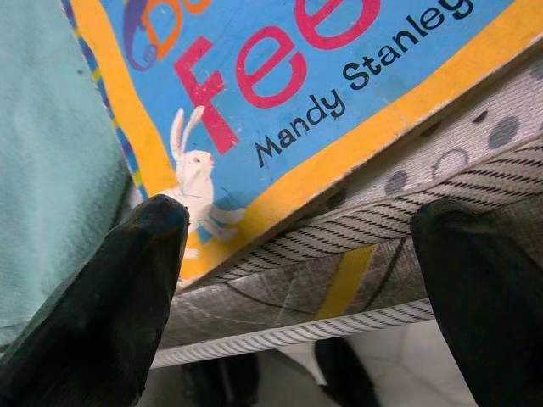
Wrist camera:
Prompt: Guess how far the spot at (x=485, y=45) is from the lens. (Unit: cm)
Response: 7.5 centimetres

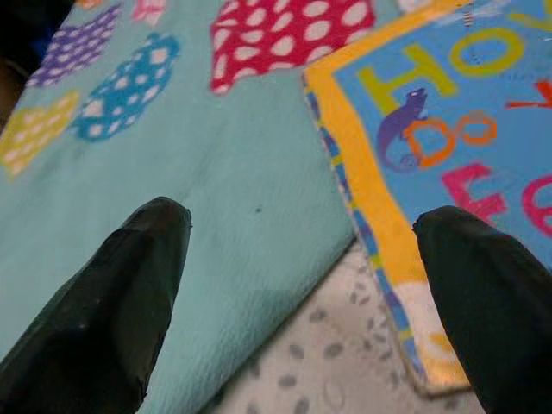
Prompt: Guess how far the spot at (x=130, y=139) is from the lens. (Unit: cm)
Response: 29.6 centimetres

